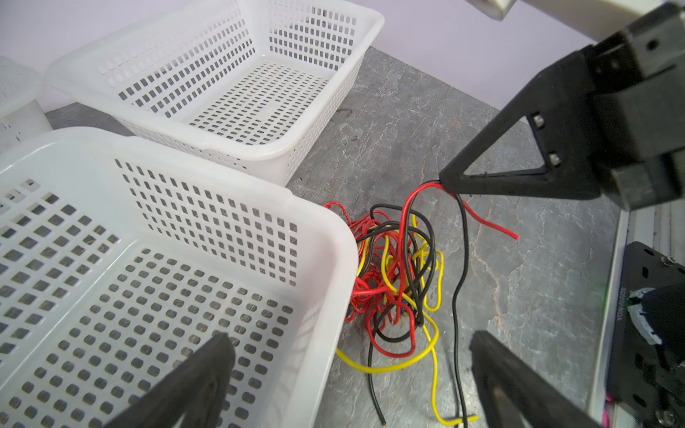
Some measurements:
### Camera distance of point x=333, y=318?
132 mm or so.

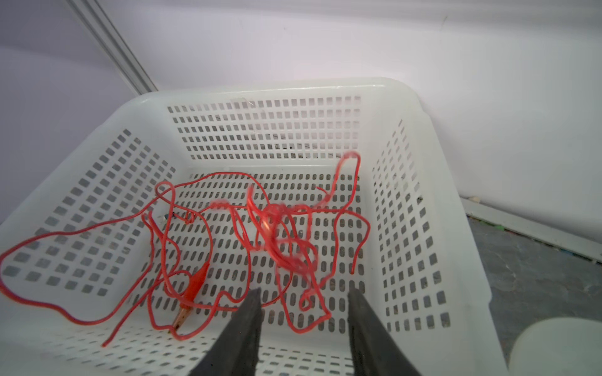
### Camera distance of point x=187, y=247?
254 mm or so.

